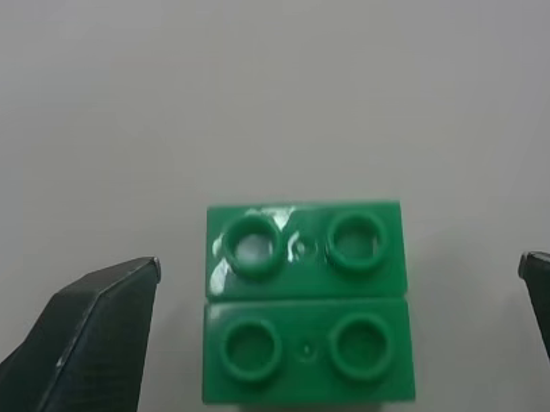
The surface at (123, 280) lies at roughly 0.085 metres from the camera.
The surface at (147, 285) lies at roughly 0.095 metres from the camera.
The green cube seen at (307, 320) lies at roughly 0.089 metres from the camera.
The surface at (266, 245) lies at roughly 0.098 metres from the camera.
